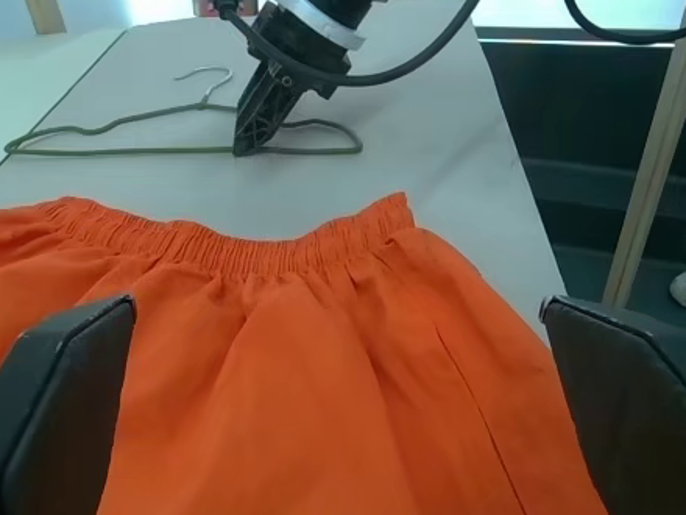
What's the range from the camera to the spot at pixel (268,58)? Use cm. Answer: 40.8
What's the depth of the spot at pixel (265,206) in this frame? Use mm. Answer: 394
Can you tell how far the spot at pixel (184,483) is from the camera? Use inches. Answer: 8.6
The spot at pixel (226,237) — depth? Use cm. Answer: 35.0
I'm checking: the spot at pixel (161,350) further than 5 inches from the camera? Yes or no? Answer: Yes.
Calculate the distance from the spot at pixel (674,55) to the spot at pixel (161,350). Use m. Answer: 0.620
